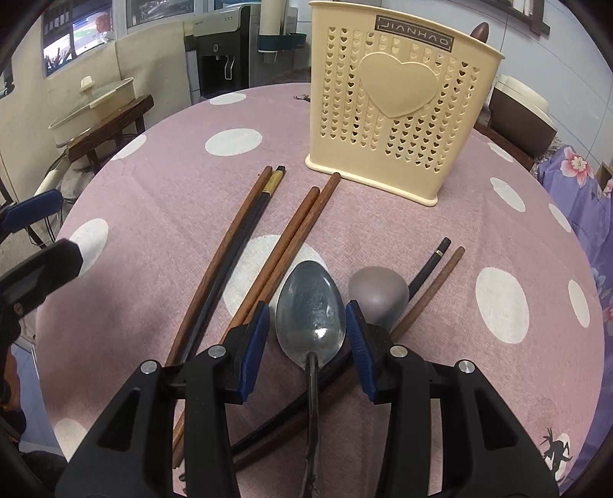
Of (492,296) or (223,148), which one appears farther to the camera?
(223,148)

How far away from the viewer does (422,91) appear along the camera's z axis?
4.80 inches

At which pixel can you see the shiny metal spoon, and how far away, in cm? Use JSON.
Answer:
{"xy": [310, 308], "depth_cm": 10.9}

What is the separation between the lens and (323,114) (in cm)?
16.9

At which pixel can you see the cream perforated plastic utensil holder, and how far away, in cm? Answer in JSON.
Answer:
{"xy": [398, 100], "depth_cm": 13.5}

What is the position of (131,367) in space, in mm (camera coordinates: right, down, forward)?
(-104, 71, 97)

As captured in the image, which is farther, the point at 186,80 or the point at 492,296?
the point at 186,80

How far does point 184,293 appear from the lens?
0.429 feet

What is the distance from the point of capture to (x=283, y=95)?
36.7 cm

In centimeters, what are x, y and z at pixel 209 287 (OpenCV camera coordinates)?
(-5.8, 2.4, 13.2)

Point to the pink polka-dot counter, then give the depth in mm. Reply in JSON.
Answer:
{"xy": [161, 184], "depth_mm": 195}

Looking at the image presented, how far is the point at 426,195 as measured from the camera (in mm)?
190

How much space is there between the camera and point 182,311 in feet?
0.407

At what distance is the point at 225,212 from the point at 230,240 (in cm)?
3.3

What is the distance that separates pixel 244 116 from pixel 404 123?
239 mm

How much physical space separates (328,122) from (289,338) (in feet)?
0.534

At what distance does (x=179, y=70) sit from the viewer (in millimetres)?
668

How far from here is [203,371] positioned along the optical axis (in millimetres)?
64

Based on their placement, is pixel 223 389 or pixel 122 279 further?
pixel 122 279

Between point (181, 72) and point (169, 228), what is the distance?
3.245 feet
